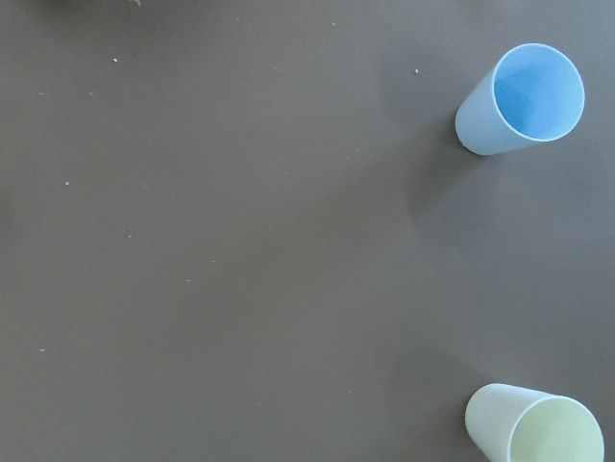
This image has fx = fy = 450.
The range from the camera to the spot at pixel <303, 446> is 0.367 metres.
From the viewpoint of this photo, the spot at pixel <434, 121> is 0.409 metres away.
In this image, the depth of the spot at pixel <407, 250> is roughly 0.394 metres.
distance from the spot at pixel <440, 338> to the spot at pixel <303, 446> is roughly 0.148 metres
